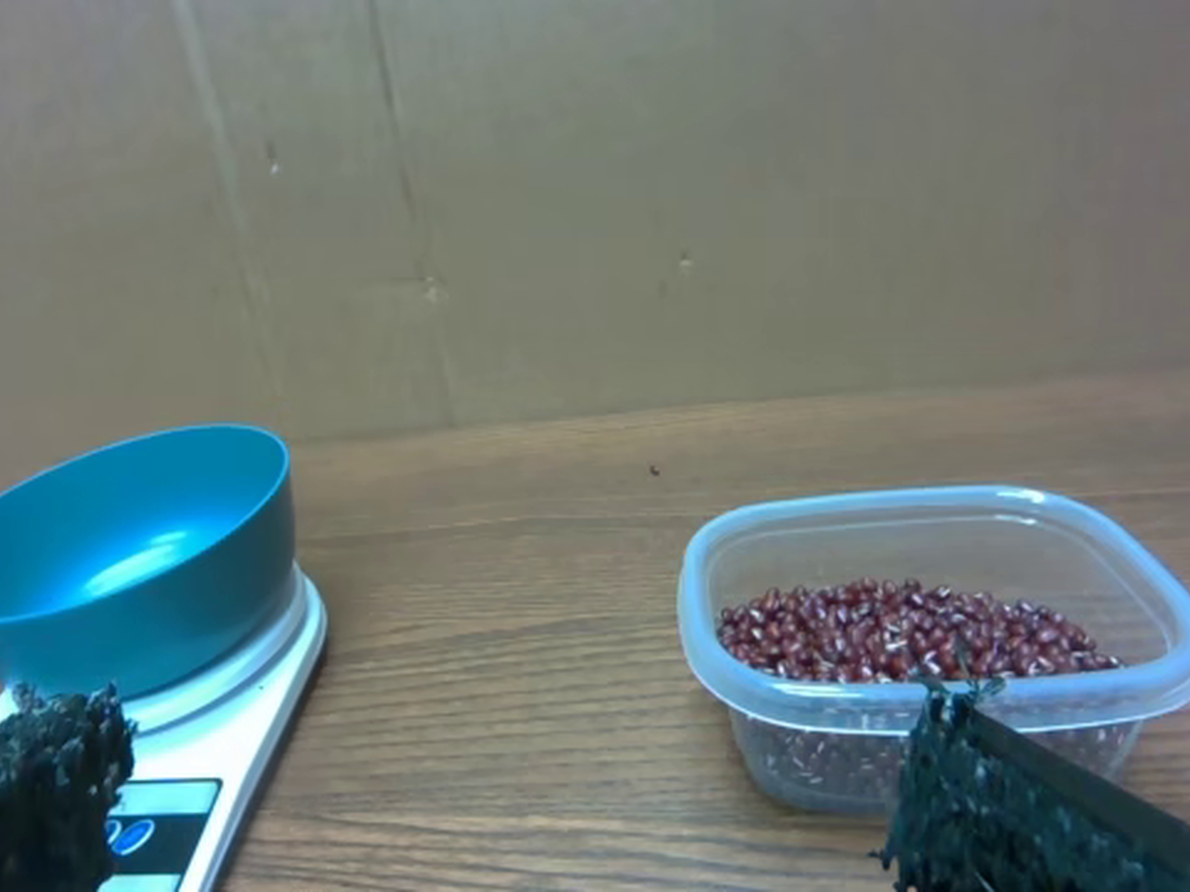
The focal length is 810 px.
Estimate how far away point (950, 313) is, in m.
0.570
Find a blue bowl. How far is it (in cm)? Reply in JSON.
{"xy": [35, 571], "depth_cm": 40.9}
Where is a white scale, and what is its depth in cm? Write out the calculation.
Location: (211, 719)
Edge pixels: (134, 699), (268, 764)
Apparent size = √((268 − 134)² + (764 − 699)²) = 149 px
Real size ≈ 6.4 cm
Depth = focal length × real size ÷ apparent size = 810 × 6.4 ÷ 149 = 34.8 cm
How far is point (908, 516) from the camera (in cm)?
32.8
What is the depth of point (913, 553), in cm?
33.1
